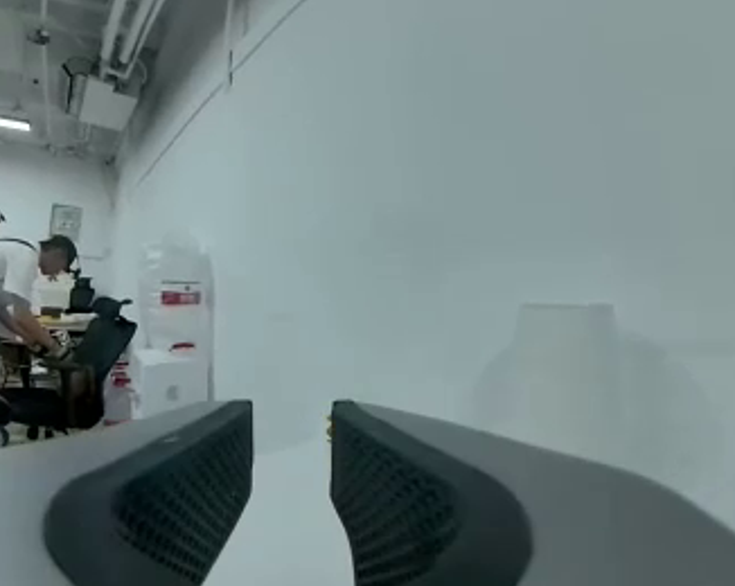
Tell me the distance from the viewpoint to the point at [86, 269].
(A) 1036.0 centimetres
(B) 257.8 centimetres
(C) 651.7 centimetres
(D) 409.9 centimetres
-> (D)
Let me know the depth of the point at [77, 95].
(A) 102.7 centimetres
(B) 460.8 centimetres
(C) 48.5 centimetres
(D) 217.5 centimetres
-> (D)
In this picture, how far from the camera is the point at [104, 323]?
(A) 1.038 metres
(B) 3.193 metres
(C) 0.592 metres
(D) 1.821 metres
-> (D)
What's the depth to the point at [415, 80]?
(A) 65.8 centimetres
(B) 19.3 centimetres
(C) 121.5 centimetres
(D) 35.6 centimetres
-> (A)
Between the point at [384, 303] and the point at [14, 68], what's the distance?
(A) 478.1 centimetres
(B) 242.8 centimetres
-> (A)
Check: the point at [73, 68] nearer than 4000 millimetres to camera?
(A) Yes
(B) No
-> (A)
